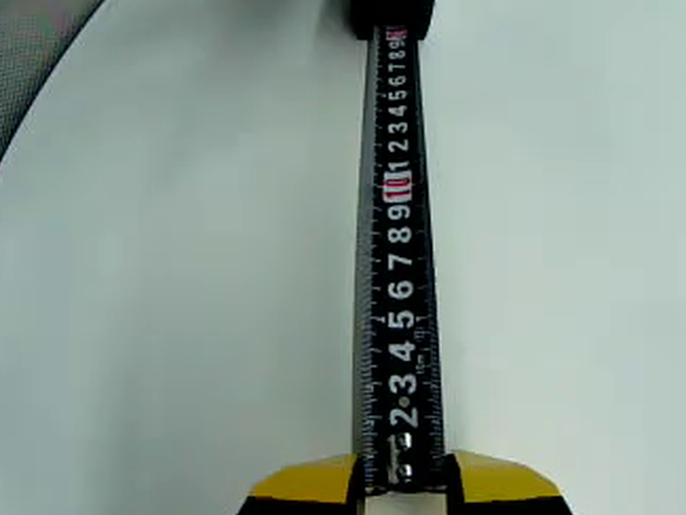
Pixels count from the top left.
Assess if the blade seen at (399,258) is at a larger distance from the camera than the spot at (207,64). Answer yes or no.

No

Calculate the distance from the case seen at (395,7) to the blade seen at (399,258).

~135 mm

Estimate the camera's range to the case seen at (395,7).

~195 mm

